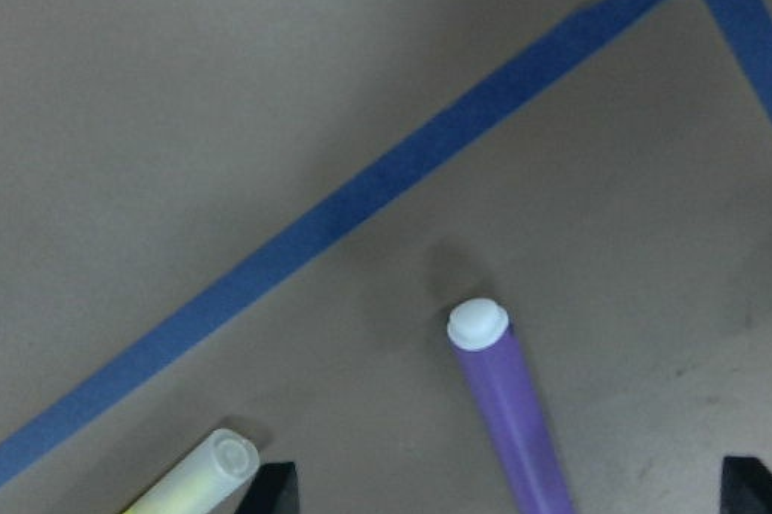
Q1. To reach the yellow pen @ column 219, row 465 starting at the purple pen @ column 479, row 328, which would be the wrong way to move in the image, left or right?
A1. Right.

Q2. If some code reports x(the purple pen @ column 479, row 328) > x(the yellow pen @ column 219, row 465) for this photo, which way across the image, right or left, does its x-axis run?
A2. Right.

